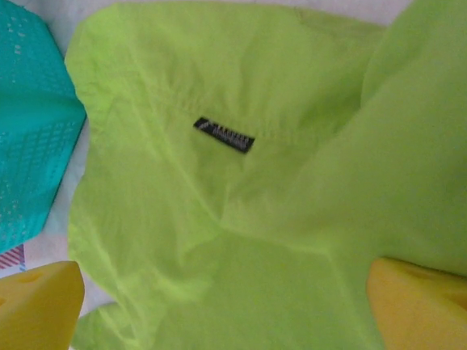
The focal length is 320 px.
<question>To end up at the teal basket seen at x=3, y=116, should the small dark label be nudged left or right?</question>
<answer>left</answer>
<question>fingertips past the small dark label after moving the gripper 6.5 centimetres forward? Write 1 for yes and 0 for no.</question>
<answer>0</answer>
